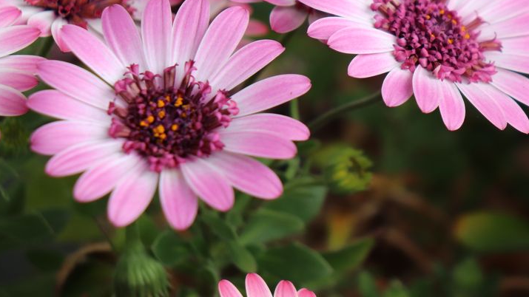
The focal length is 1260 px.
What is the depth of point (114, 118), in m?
0.226
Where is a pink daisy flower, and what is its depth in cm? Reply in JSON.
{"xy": [166, 113], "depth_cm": 22.8}
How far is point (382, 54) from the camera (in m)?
0.241
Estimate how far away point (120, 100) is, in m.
0.231
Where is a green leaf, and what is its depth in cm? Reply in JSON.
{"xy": [498, 233], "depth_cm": 32.7}
